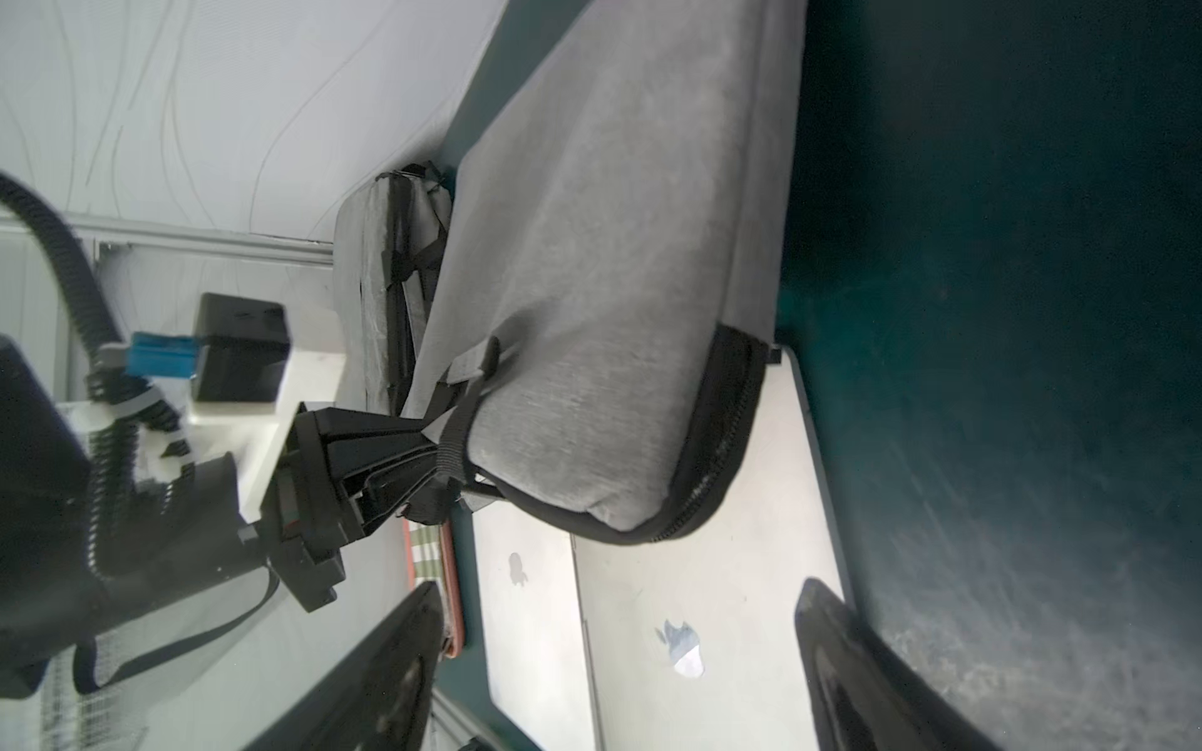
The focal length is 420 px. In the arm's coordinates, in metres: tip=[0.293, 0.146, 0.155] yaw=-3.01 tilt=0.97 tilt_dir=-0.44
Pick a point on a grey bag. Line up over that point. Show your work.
Grey bag: at (598, 326)
Going straight down, the gripper lands at: (864, 493)
Error right in the image ≈ -0.057 m
Error up in the image ≈ 0.065 m
Image right, in the arm's axes = (cos(yaw), sin(yaw)) = (cos(-3.01), sin(-3.01)) = (-0.991, -0.131)
Image up, in the arm's axes = (-sin(yaw), cos(yaw)) = (0.131, -0.991)
Move = error right × image right + error up × image up = -0.057 × (-0.991, -0.131) + 0.065 × (0.131, -0.991) = (0.065, -0.057) m
Target = tip + move = (0.293, 0.146) + (0.065, -0.057) = (0.358, 0.089) m
Distance to move = √(0.065² + (-0.057)²) = 0.086 m
Lined up before moving (within 0.02 m)? 0.086 ≥ 0.02, so no
